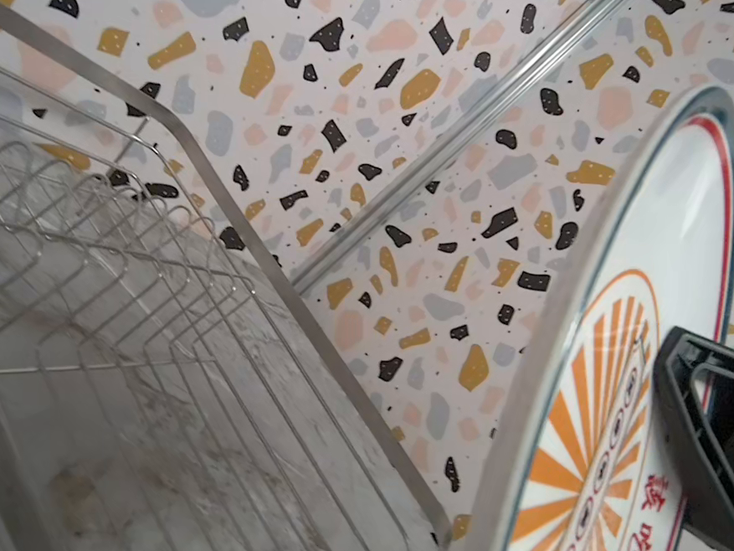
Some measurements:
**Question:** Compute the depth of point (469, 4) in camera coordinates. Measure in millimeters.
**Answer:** 738 mm

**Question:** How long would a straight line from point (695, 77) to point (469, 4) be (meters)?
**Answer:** 0.351 m

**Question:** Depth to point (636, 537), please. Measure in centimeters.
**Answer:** 19.5 cm

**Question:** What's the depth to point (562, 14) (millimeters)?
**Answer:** 852 mm

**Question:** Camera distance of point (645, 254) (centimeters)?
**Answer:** 15.7 cm

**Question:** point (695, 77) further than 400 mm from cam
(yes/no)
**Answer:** yes

